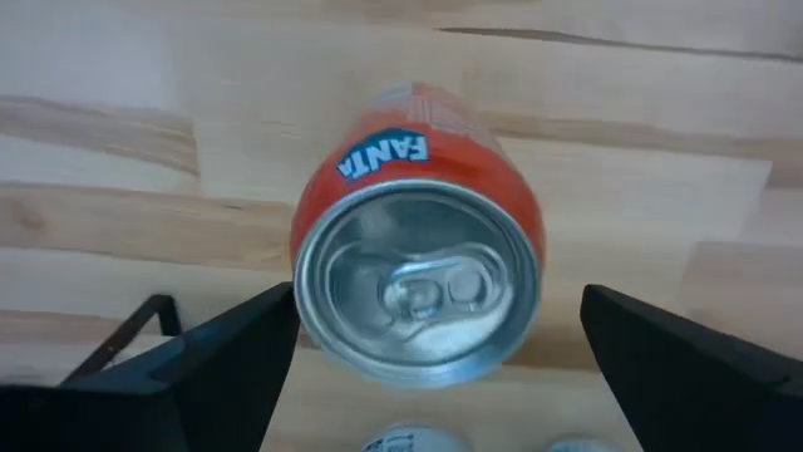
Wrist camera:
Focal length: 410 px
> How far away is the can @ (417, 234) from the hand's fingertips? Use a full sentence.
From the fingertips, the distance to the can @ (417, 234) comes to 28 mm.
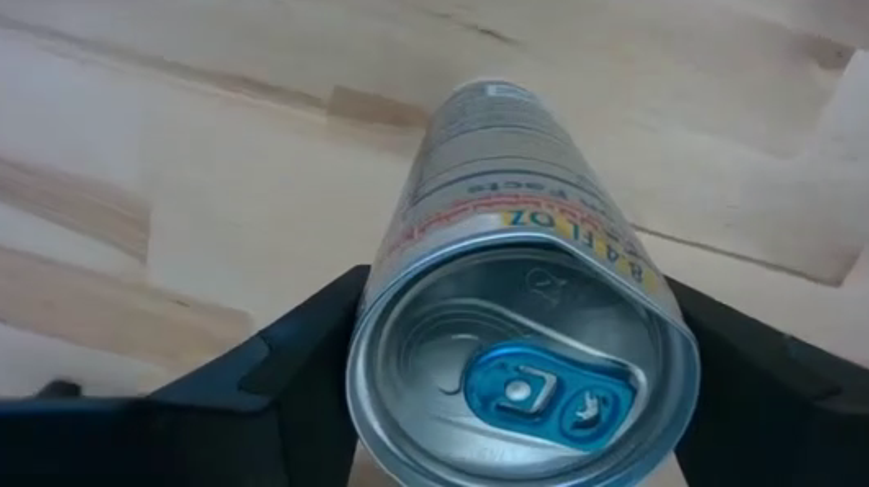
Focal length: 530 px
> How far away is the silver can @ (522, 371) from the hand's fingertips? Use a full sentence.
From the fingertips, the distance to the silver can @ (522, 371) comes to 36 mm.
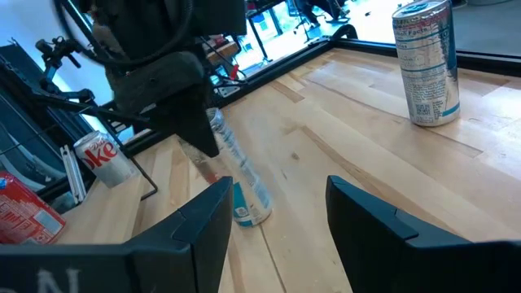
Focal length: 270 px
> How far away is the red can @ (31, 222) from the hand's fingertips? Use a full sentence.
From the fingertips, the distance to the red can @ (31, 222) comes to 424 mm.
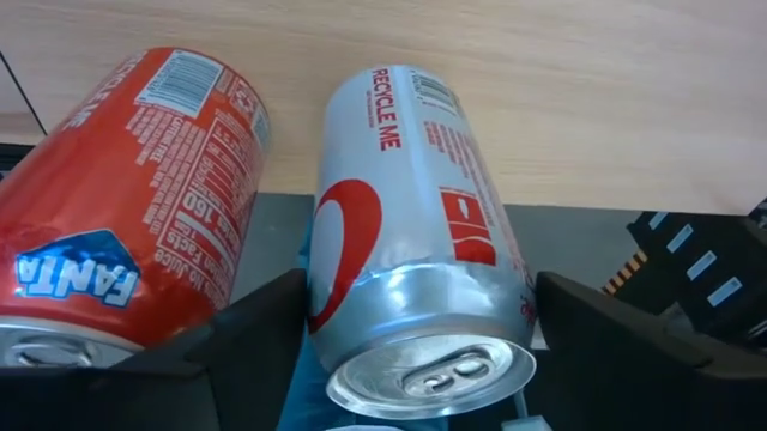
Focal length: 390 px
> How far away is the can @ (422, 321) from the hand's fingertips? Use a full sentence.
From the fingertips, the distance to the can @ (422, 321) comes to 24 mm.
